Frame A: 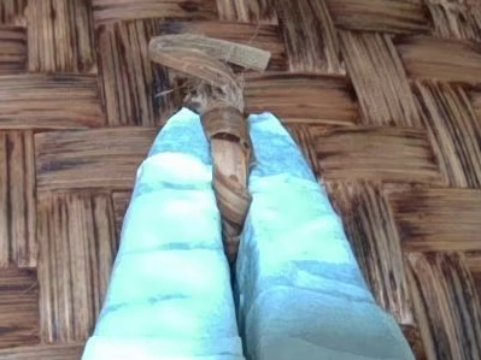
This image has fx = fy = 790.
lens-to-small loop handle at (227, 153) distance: 0.13 m.
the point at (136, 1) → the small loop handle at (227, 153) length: 0.04 m.
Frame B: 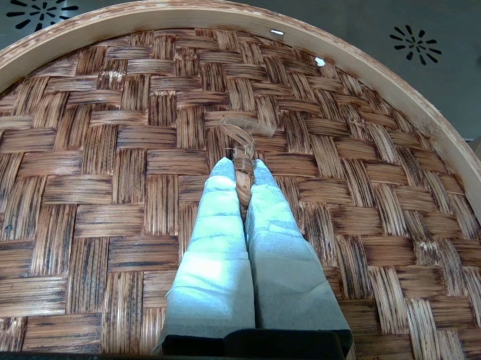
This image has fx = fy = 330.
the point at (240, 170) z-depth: 0.13 m.
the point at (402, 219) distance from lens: 0.15 m.
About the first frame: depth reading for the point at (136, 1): 0.15 m.
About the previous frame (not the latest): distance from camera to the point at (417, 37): 0.16 m.
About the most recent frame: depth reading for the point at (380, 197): 0.16 m.
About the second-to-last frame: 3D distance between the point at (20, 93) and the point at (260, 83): 0.04 m.
